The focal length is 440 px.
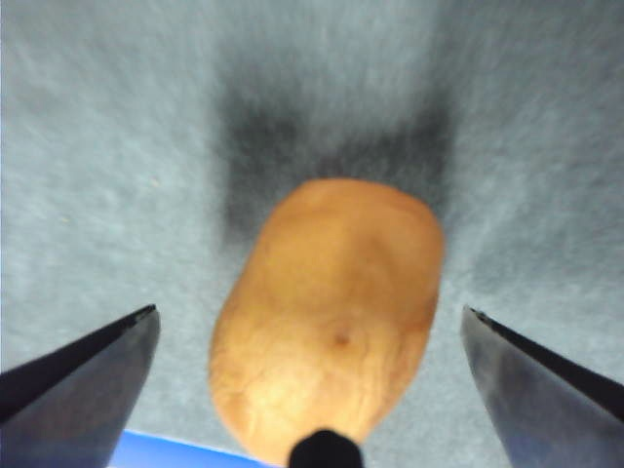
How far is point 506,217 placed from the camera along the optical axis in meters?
0.142

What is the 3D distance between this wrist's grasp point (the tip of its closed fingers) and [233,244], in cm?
4.5

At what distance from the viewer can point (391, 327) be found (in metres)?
0.102

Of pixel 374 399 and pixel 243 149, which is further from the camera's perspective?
pixel 243 149

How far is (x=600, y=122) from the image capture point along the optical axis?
0.130m

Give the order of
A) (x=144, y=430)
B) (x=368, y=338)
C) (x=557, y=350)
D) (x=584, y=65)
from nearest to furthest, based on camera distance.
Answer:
(x=368, y=338) → (x=584, y=65) → (x=557, y=350) → (x=144, y=430)

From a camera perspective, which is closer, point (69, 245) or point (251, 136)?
point (251, 136)

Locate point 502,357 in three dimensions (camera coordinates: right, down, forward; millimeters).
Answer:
(46, 32, 112)

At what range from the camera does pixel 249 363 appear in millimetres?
103

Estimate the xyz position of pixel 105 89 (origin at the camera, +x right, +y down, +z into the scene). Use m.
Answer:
(-0.073, -0.049, 0.150)

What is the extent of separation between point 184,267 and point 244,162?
0.154ft

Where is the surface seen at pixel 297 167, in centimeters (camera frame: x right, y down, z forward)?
(-0.7, -2.2, 14.7)

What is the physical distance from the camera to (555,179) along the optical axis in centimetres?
13.6

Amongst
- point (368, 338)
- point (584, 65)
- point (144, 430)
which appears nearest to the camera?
point (368, 338)

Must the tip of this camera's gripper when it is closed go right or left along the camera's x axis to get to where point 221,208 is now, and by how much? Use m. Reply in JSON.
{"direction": "left", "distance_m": 0.035}

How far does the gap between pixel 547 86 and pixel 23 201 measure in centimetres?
18.5

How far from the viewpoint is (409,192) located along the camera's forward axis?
14.4 cm

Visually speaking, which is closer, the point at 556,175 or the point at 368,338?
the point at 368,338

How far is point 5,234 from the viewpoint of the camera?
0.567 feet

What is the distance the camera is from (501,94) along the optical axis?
0.132 meters

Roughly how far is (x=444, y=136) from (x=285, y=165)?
0.171 ft

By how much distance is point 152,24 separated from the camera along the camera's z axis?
14.2 centimetres

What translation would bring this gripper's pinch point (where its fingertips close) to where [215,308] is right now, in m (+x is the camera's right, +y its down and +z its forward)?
(-0.039, 0.003, 0.033)

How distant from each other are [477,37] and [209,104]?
86 millimetres

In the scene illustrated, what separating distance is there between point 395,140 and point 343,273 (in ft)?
0.189

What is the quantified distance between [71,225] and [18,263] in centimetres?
3.2

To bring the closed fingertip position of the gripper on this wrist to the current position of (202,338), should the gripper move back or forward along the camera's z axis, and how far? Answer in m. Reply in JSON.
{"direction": "forward", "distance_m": 0.038}
